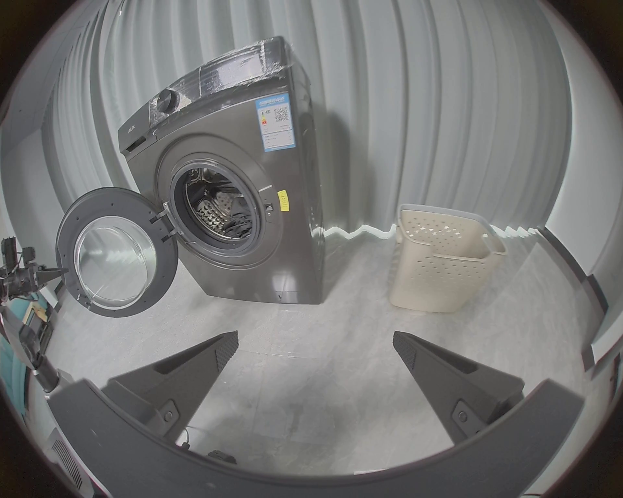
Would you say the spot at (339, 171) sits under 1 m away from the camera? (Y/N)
Y.
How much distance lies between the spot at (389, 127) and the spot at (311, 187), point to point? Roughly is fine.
0.63 m.
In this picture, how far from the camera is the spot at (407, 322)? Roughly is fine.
0.58 m.
